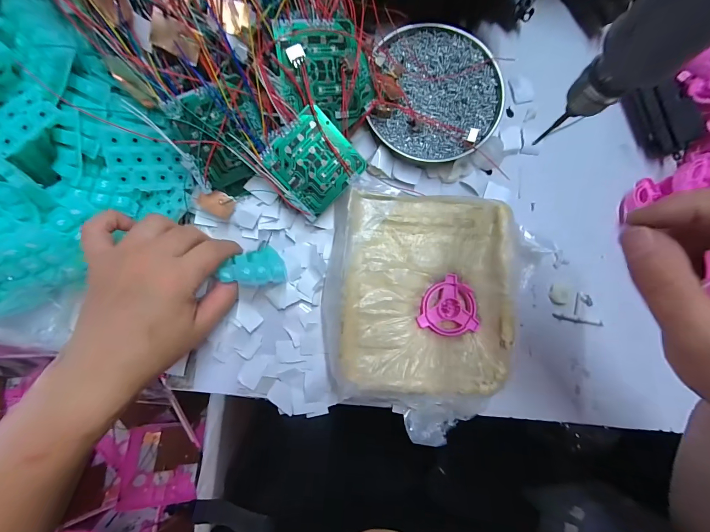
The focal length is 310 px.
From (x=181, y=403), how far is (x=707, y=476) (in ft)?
2.16

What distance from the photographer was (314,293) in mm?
297

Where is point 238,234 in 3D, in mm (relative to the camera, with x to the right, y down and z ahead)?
(-115, -31, 306)

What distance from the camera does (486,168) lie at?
1.052 ft

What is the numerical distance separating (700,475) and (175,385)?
0.41 metres

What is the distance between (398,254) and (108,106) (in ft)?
0.87

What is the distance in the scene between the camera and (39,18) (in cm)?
22.3

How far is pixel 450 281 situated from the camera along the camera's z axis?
0.946 ft

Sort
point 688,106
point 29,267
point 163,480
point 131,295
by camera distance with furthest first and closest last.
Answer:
point 163,480 → point 688,106 → point 29,267 → point 131,295

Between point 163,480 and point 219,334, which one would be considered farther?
point 163,480

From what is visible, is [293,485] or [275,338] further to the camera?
[293,485]

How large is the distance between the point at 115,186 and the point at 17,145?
6.0 centimetres

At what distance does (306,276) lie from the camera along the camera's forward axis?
301 millimetres

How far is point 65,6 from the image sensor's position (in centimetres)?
21.3

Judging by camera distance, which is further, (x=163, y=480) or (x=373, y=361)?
(x=163, y=480)

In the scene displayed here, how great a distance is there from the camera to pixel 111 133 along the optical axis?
24.4 centimetres

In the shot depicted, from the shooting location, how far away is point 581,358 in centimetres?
31.2

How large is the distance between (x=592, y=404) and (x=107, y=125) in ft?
1.65

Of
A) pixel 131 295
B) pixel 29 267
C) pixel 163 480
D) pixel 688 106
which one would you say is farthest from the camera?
pixel 163 480

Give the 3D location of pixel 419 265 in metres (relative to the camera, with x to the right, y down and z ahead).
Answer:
(0.059, -0.001, 0.284)

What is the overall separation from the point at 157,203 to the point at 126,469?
0.56 m

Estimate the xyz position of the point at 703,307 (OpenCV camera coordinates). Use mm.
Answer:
(146, 17, 131)

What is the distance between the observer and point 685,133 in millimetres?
301
